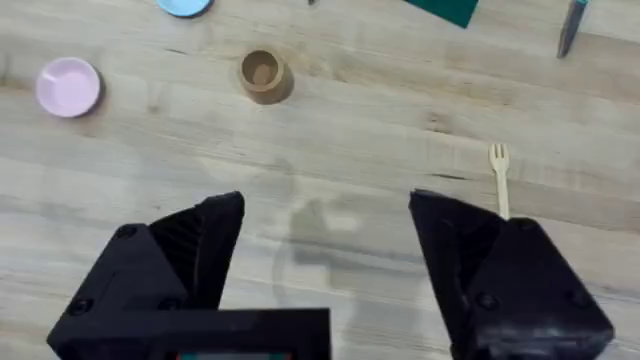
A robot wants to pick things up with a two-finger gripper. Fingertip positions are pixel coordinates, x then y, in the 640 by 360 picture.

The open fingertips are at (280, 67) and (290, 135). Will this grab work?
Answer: No

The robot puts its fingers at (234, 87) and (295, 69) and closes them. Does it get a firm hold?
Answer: Yes

